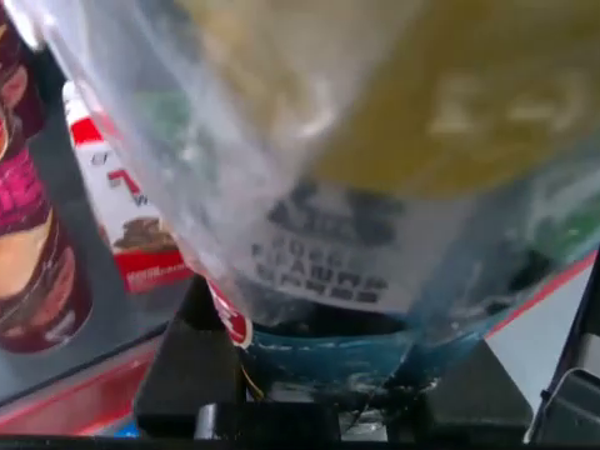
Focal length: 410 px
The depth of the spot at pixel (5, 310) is 20.1 centimeters.
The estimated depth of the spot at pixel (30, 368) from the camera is 23.0 centimeters.
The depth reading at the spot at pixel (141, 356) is 25.2 centimeters.
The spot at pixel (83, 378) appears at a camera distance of 23.5 centimeters.
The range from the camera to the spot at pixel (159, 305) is 26.9 centimeters.
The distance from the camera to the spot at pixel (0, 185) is 15.9 centimeters.
